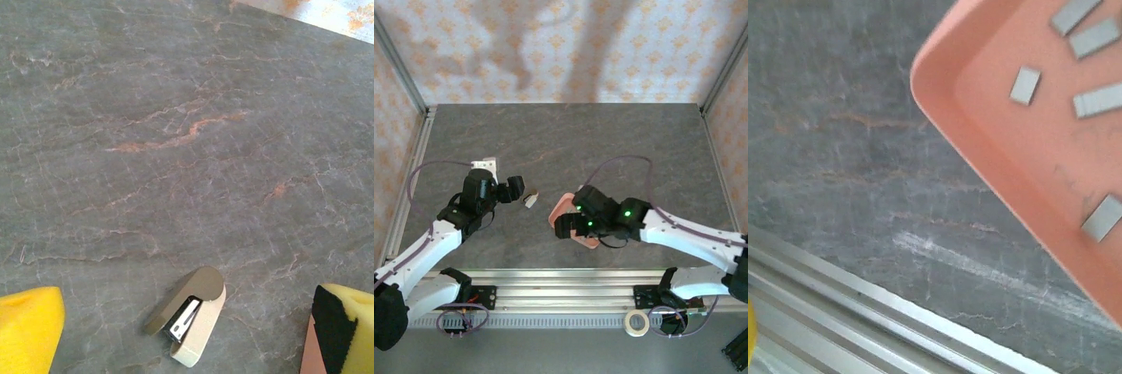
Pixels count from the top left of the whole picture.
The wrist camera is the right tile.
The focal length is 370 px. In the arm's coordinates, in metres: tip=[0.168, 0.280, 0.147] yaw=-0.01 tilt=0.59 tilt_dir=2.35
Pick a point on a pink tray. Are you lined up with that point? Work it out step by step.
Pink tray: pixel (1013, 173)
Where the gripper would land: (1027, 238)
Offset right in the image: about -0.017 m
Offset up in the image: about 0.030 m
Image right, in the arm's axes = (cos(yaw), sin(yaw)) = (cos(-0.01), sin(-0.01)) = (1.000, -0.010)
Image up, in the arm's axes = (-sin(yaw), cos(yaw)) = (0.010, 1.000)
Move = offset right * image right + offset up * image up = -0.017 * (1.000, -0.010) + 0.030 * (0.010, 1.000) = (-0.017, 0.030) m
Target = tip + move = (0.168, 0.280) + (-0.017, 0.030) = (0.151, 0.310) m
Length of the move = sqrt((-0.017)^2 + 0.030^2) = 0.034 m
Lined up (within 0.02 m)? 0.034 >= 0.02, so no
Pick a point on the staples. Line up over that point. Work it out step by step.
Staples: pixel (1101, 100)
Where the gripper would land: (1027, 238)
Offset right in the image: about 0.030 m
Offset up in the image: about 0.068 m
Image right, in the arm's axes = (cos(yaw), sin(yaw)) = (cos(-0.01), sin(-0.01)) = (1.000, -0.010)
Image up, in the arm's axes = (-sin(yaw), cos(yaw)) = (0.010, 1.000)
Move = offset right * image right + offset up * image up = 0.030 * (1.000, -0.010) + 0.068 * (0.010, 1.000) = (0.031, 0.068) m
Target = tip + move = (0.168, 0.280) + (0.031, 0.068) = (0.199, 0.348) m
Length of the move = sqrt(0.031^2 + 0.068^2) = 0.075 m
Already lined up (within 0.02 m)? 0.075 >= 0.02, so no
